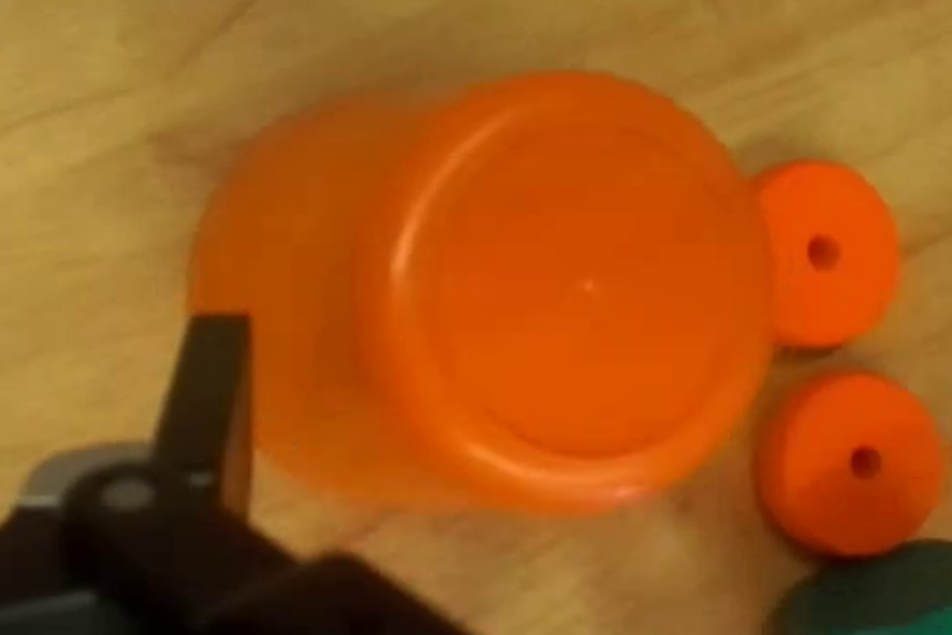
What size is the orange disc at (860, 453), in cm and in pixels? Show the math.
Real span ≈ 3.7 cm
Edge pixels: (800, 544), (903, 390)
Span in the image = √((903 − 800)² + (544 − 390)²) = 185 px
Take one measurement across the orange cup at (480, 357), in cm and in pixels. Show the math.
Real span ≈ 5.3 cm
Edge pixels: (480, 85), (480, 505)
Span in the image = 505 − 85 = 420 px
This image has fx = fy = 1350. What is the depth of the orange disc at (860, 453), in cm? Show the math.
Distance = focal length × real span / span in the image = 1350 × 3.7 / 185 = 27.0 cm
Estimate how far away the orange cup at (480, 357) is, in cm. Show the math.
Distance = focal length × real span / span in the image = 1350 × 5.3 / 420 = 17.0 cm
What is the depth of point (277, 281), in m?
0.19
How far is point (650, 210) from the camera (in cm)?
17.0
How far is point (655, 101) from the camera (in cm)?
17.4
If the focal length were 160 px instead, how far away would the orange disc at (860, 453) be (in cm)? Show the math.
Distance = focal length × real span / span in the image = 160 × 3.7 / 185 = 3.2 cm
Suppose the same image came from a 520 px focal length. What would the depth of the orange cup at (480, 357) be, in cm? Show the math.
Distance = focal length × real span / span in the image = 520 × 5.3 / 420 = 6.6 cm
